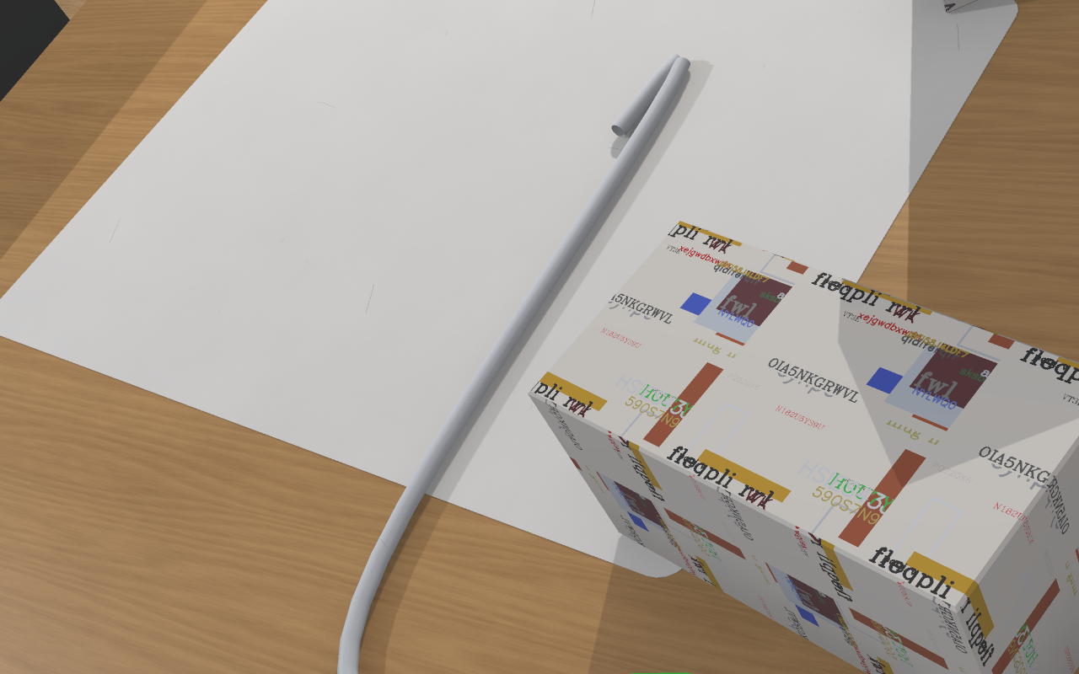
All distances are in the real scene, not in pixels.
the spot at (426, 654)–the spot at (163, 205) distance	29.0 cm
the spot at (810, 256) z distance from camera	48.2 cm
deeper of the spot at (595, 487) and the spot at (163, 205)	The spot at (163, 205)
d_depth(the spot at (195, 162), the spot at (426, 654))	22.5 cm
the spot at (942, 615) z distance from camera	31.4 cm
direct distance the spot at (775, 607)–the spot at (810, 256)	13.4 cm
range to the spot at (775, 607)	39.1 cm
